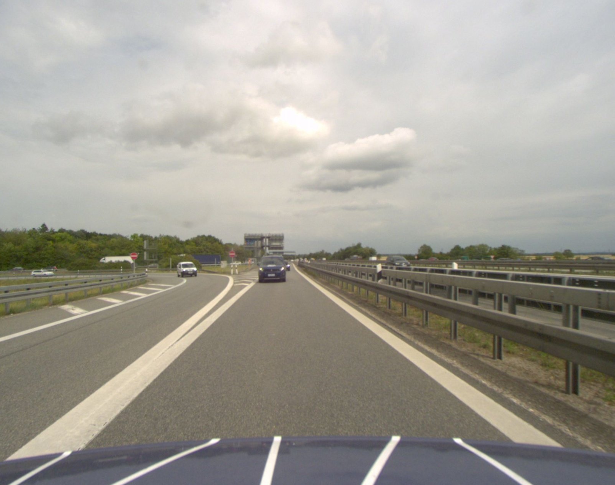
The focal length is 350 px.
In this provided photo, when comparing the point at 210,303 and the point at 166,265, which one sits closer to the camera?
the point at 210,303

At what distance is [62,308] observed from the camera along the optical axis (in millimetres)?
12882

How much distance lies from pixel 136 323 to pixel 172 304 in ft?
13.6

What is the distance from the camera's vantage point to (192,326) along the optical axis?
8.53 meters

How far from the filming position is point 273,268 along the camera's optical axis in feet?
74.3

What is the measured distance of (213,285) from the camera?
2244cm

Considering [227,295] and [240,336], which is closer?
[240,336]

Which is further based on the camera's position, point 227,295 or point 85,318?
point 227,295

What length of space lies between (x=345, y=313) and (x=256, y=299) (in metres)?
4.79

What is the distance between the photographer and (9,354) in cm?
618

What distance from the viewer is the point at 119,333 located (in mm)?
7974

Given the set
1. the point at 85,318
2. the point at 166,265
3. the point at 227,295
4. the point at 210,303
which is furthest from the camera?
the point at 166,265

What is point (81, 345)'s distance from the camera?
6.75 meters

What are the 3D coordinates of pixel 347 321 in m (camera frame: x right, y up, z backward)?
(0.93, -2.03, -8.88)

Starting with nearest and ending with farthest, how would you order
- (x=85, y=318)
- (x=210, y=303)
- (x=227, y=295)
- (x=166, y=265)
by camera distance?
1. (x=85, y=318)
2. (x=210, y=303)
3. (x=227, y=295)
4. (x=166, y=265)

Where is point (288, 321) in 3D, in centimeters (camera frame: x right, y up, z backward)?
(-56, -208, -906)

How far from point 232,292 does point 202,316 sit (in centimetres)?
695

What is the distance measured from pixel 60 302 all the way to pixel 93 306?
2479 mm

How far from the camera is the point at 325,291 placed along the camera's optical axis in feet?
55.0

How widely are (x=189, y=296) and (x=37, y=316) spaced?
6.27 m

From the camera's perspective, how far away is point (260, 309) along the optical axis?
444 inches

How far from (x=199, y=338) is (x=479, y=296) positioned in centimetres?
539

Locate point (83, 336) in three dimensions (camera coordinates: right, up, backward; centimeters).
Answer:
(-536, -222, -774)
